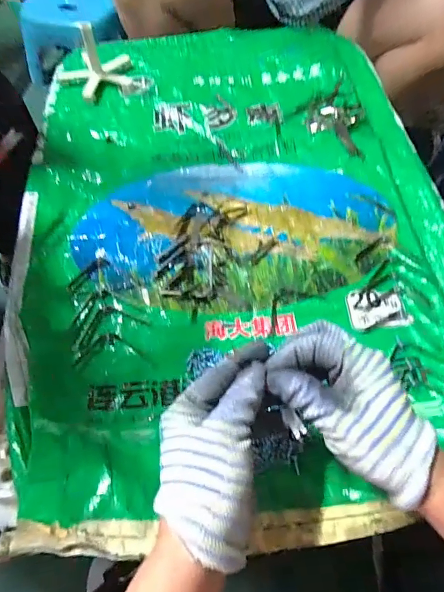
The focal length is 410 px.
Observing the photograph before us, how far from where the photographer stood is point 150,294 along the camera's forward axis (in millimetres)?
441

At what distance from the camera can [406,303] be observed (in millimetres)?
433

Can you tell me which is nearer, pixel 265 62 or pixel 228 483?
pixel 228 483

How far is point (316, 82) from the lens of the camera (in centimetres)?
61.1

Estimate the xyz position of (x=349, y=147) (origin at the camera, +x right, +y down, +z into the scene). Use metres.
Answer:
(0.165, -0.192, 0.535)

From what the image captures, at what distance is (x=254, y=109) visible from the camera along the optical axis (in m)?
0.59

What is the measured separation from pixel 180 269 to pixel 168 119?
249 millimetres

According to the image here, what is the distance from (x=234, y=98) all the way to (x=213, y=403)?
487mm

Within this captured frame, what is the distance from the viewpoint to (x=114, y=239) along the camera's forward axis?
47.8cm

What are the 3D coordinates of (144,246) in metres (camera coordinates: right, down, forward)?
(-0.089, -0.056, 0.472)

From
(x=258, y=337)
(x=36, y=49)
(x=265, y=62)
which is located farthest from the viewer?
(x=36, y=49)

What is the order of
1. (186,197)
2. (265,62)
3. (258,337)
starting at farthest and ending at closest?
1. (265,62)
2. (186,197)
3. (258,337)

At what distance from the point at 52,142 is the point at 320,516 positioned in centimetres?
52.3

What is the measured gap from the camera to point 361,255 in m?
0.46

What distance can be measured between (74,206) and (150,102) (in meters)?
0.21

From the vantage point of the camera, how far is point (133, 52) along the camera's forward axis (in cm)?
66.1

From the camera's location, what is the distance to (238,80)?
62.0cm

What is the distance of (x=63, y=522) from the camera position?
0.30m

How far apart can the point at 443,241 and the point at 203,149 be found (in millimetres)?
315

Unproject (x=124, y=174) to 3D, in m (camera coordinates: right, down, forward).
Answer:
(-0.125, -0.156, 0.528)

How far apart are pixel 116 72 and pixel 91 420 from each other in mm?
520

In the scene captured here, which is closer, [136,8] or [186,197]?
[186,197]

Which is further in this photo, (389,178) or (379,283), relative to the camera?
(389,178)
